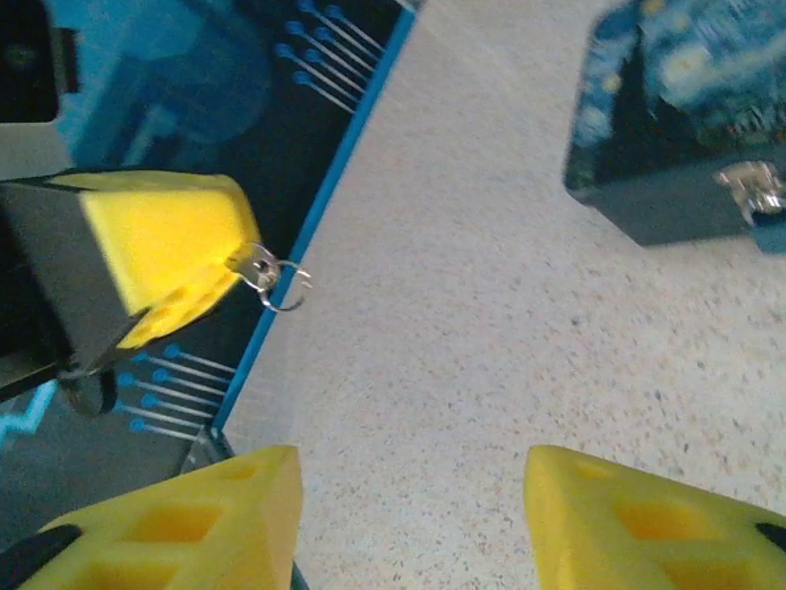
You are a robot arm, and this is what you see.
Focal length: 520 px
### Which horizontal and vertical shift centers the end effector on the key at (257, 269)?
4 centimeters to the left and 1 centimeter up

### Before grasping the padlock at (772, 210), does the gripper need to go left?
No

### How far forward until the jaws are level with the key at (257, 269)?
7 centimeters

